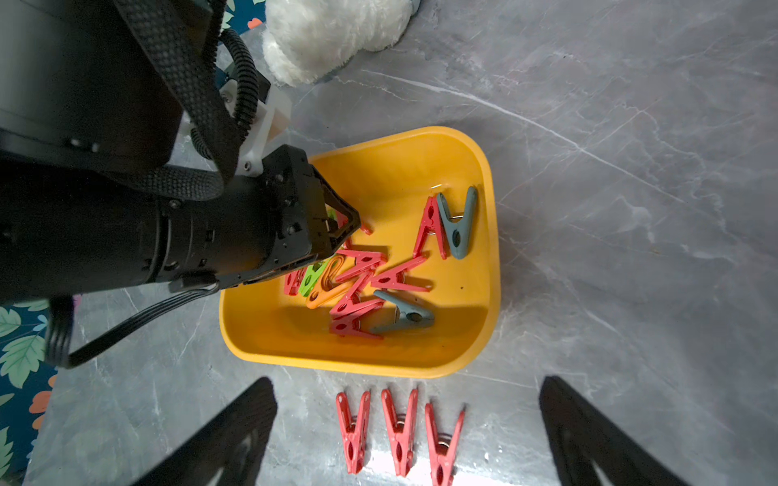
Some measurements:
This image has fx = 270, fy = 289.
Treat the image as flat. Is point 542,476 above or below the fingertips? Point 542,476 appears below the fingertips in the image.
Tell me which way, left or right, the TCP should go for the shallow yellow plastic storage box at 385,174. I'm going with left.
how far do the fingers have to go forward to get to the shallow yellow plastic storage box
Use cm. Around 18.6 centimetres to go.
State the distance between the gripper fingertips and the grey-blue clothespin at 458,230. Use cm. Roughly 15.5 centimetres.
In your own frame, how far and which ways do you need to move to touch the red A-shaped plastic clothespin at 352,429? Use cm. 4.0 centimetres to the left, 15.3 centimetres down and 7.7 centimetres forward in the hand's frame.
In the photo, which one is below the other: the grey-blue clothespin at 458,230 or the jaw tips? The jaw tips appear below the grey-blue clothespin at 458,230 in the photo.
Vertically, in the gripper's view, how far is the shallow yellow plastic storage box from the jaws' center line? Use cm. I'd say 2.4 centimetres up.
